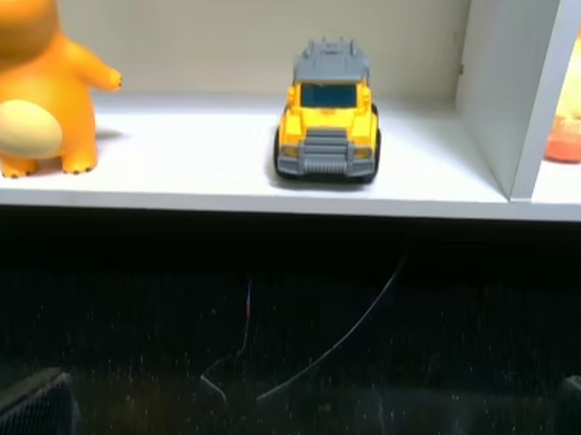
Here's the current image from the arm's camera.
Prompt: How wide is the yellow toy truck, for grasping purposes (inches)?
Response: 2.1

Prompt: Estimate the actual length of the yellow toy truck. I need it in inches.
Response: 3.2

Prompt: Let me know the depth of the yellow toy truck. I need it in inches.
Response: 11.2

